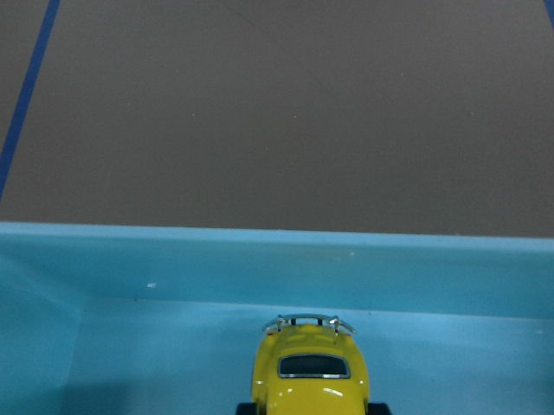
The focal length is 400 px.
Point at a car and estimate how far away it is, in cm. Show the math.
Pixel: (310, 371)
Edge pixels: (254, 364), (364, 364)
Span in the image = 364 - 254 = 110 px
Actual span ≈ 4.0 cm
Depth = focal length × actual span / span in the image = 400 × 4.0 / 110 = 14.5 cm
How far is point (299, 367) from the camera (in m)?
0.13
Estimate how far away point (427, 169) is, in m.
0.25
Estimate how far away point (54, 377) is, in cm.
21.0
